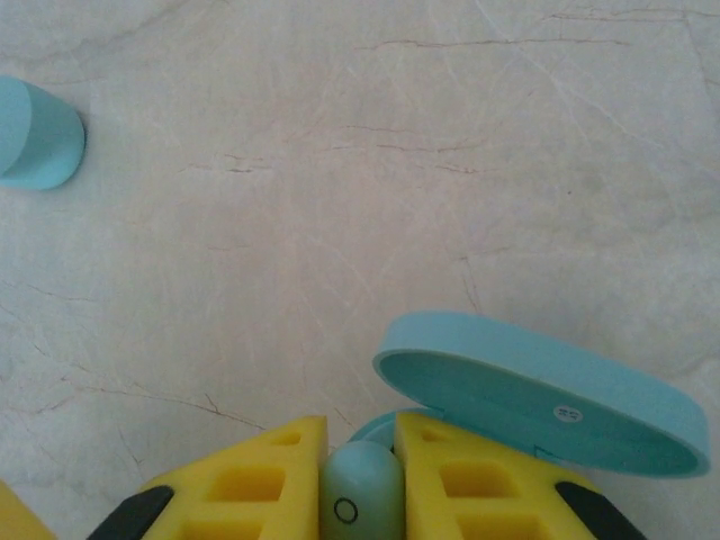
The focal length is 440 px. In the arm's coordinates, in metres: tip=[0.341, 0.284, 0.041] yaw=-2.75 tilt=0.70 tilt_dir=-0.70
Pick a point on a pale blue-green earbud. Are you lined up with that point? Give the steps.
Pale blue-green earbud: at (360, 501)
Where the gripper would land, going straight down: (400, 415)
Gap right in the picture ≈ 0.008 m (measured parallel to the ground, though from here the point appears left of the landing spot)
Gap up in the picture ≈ -0.004 m
Picture right, in the arm's axes = (cos(yaw), sin(yaw)) = (cos(-2.75), sin(-2.75)) = (-0.924, -0.382)
Picture up, in the arm's axes = (-sin(yaw), cos(yaw)) = (0.382, -0.924)
Move = gap right · picture right + gap up · picture up = 0.008 · (-0.924, -0.382) + (-0.004) · (0.382, -0.924) = (-0.009, 0.001) m
New position = tip + move = (0.341, 0.284) + (-0.009, 0.001) = (0.332, 0.285) m
Distance to move = √((-0.009)² + 0.001²) = 0.009 m
Lined up (within 0.02 m)? 0.009 < 0.02, so yes
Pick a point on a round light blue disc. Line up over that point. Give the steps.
Round light blue disc: at (39, 135)
Where the gripper would land, going straight down: (400, 415)
Gap right in the picture ≈ -0.129 m
Gap up in the picture ≈ 0.094 m
Picture right, in the arm's axes = (cos(yaw), sin(yaw)) = (cos(-2.75), sin(-2.75)) = (-0.924, -0.382)
Picture up, in the arm's axes = (-sin(yaw), cos(yaw)) = (0.382, -0.924)
Move = gap right · picture right + gap up · picture up = -0.129 · (-0.924, -0.382) + 0.094 · (0.382, -0.924) = (0.155, -0.038) m
New position = tip + move = (0.341, 0.284) + (0.155, -0.038) = (0.496, 0.246) m
Distance to move = √(0.155² + (-0.038)²) = 0.160 m
Lined up to begin with (within 0.02 m)? 0.160 ≥ 0.02, so no
